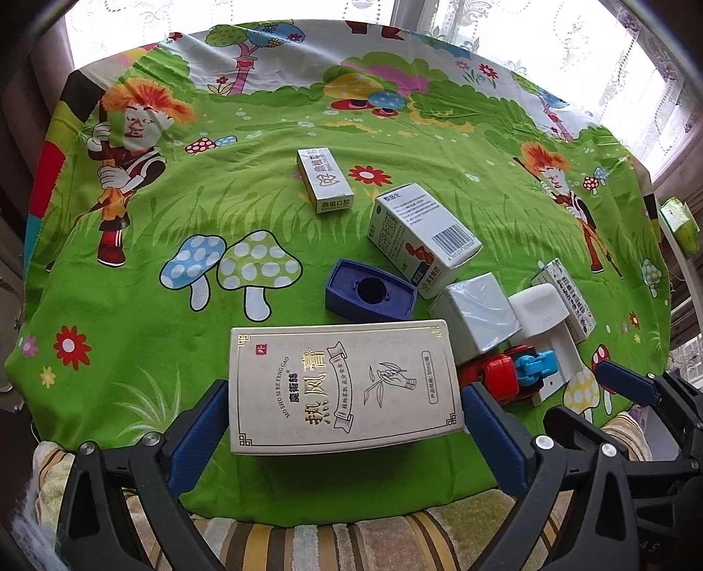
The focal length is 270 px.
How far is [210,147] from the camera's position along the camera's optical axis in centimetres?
24.1

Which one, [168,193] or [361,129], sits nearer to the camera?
[168,193]

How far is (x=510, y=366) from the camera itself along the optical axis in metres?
0.13

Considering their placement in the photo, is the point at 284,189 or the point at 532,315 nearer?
the point at 532,315

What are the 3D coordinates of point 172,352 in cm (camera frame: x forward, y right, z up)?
(13.9, -10.6, -3.0)

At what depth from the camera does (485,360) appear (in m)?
0.14

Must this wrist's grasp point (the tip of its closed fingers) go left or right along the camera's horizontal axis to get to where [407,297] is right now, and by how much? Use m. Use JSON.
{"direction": "right", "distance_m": 0.035}

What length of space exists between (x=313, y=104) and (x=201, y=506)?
1.421 feet

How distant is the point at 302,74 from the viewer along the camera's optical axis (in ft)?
0.96

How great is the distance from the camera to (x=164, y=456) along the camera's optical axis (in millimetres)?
59

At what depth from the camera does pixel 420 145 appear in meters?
0.28

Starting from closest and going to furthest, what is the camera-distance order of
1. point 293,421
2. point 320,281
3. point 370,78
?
point 293,421 < point 320,281 < point 370,78

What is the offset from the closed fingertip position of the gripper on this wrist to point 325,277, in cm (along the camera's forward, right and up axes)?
(4.9, -1.4, 5.2)

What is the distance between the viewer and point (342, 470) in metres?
0.13

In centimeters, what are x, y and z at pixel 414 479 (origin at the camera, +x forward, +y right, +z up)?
(12.8, 3.8, -10.0)

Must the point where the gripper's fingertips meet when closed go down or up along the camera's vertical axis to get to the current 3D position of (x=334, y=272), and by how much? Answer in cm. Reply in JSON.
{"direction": "up", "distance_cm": 5.2}

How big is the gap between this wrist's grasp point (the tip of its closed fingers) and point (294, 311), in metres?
0.06

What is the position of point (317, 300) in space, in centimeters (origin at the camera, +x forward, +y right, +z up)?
(17.1, -1.9, 0.2)

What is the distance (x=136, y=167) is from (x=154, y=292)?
6.79 inches

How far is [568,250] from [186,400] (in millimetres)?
389

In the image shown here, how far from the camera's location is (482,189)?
0.831 feet

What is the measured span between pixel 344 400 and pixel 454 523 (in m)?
0.10

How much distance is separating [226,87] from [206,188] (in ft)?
0.69

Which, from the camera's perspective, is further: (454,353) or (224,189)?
(224,189)

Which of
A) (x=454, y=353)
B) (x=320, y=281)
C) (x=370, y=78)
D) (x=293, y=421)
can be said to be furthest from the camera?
(x=370, y=78)

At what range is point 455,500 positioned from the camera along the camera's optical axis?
123mm

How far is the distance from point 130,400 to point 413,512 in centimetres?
17.9
